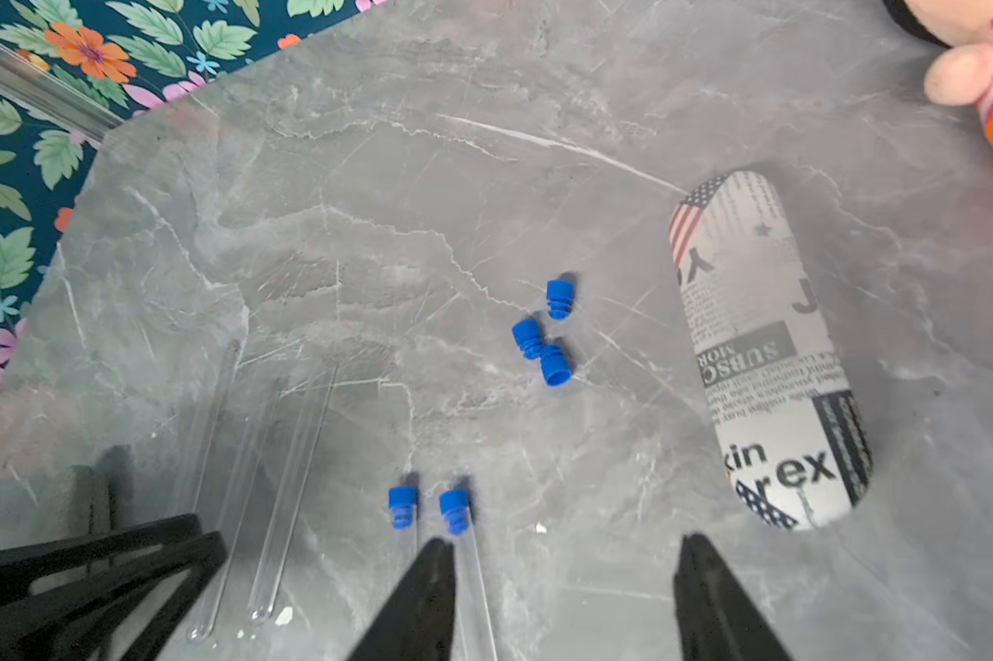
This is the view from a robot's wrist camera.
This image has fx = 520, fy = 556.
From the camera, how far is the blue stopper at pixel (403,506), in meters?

0.298 meters, roughly.

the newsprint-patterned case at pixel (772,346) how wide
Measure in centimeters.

I'd estimate 5.6 centimeters.

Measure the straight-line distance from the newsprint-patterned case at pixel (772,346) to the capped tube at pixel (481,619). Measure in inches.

7.7 inches or so.

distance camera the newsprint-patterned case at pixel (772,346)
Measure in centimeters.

I'd estimate 22.4 centimeters.

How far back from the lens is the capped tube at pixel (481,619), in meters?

I'd estimate 0.268 meters.

